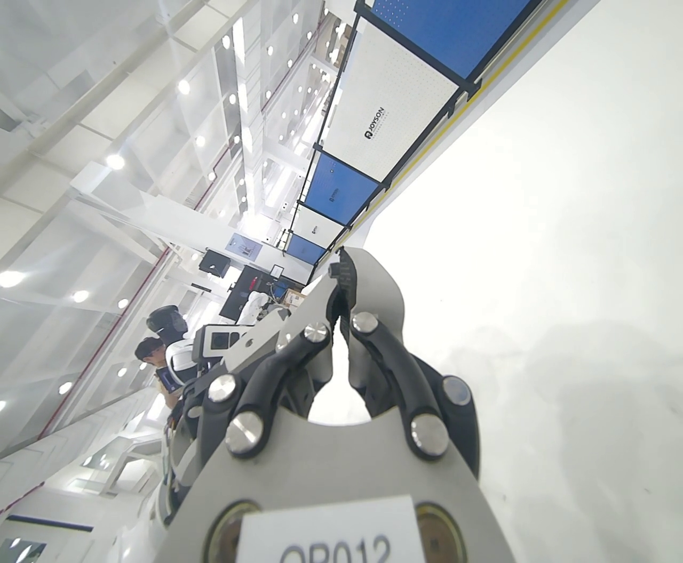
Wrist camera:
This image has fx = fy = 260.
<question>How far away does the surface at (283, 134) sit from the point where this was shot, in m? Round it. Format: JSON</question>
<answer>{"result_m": 6.67}</answer>
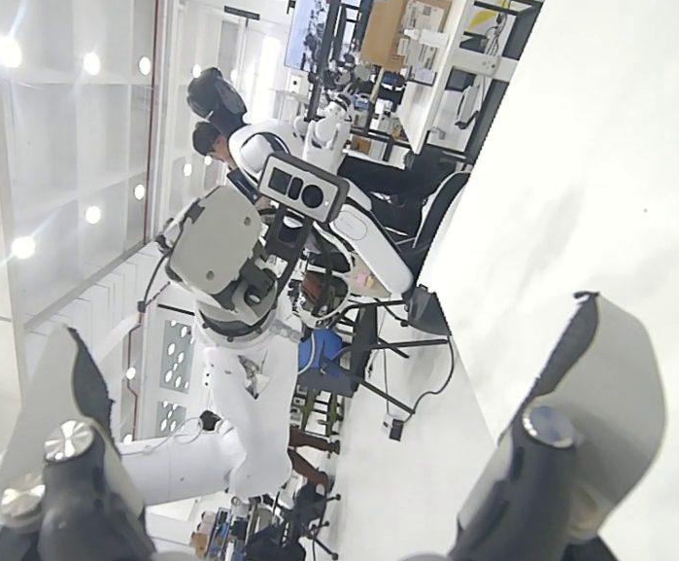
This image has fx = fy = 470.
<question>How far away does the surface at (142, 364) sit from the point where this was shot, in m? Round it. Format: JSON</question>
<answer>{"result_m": 5.25}</answer>
